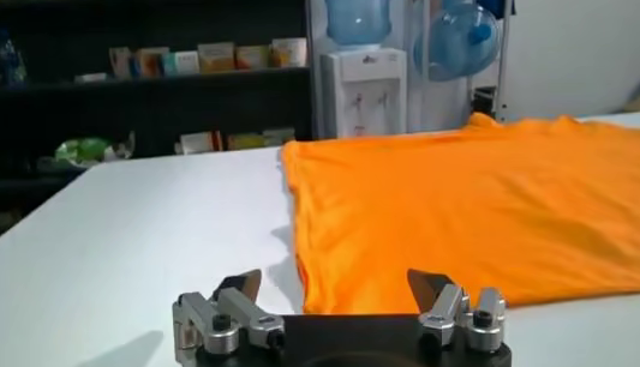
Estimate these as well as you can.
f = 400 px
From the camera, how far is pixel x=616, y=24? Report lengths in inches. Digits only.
78.8
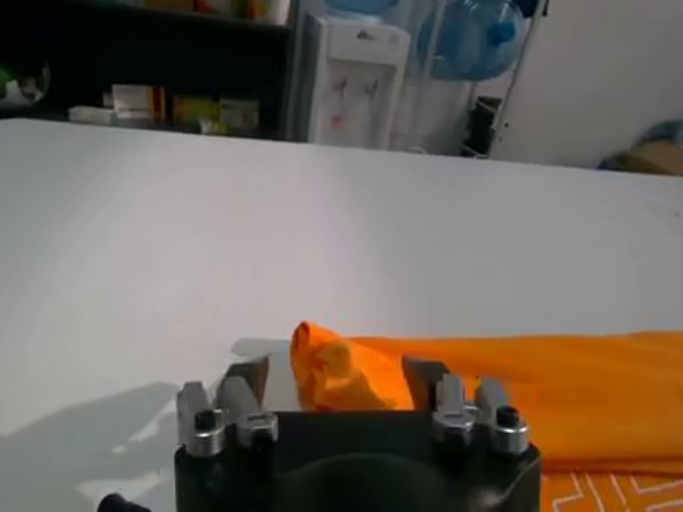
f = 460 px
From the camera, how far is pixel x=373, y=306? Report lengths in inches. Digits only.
13.5
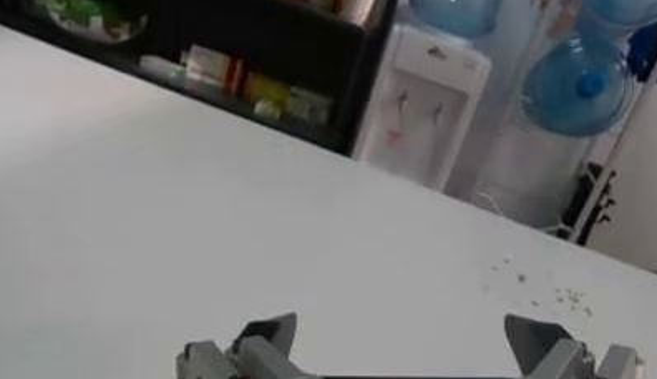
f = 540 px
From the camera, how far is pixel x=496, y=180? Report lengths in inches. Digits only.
77.9
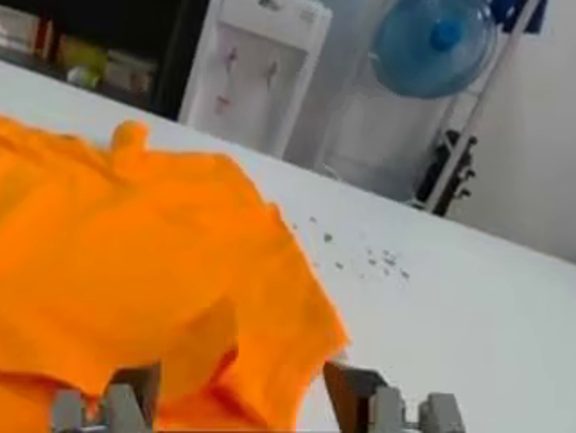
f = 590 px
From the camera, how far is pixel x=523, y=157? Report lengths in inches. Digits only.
77.4
